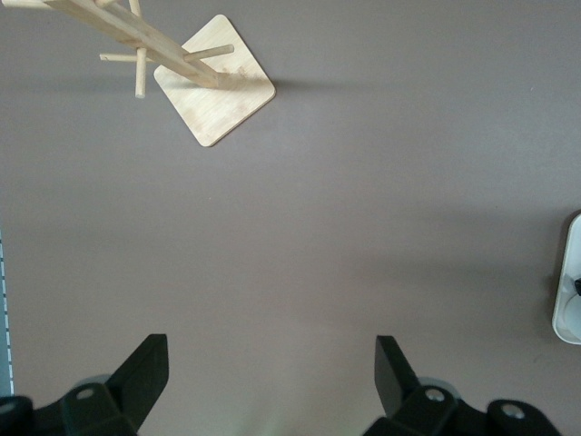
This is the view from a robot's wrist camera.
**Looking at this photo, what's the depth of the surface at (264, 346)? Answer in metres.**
Maybe 0.66m.

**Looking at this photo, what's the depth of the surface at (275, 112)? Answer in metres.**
Its depth is about 0.59m.

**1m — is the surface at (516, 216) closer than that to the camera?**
Yes

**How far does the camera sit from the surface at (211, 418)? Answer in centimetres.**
About 71cm.

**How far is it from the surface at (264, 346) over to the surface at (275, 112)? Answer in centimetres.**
Roughly 43cm.

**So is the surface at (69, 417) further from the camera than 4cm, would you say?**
Yes

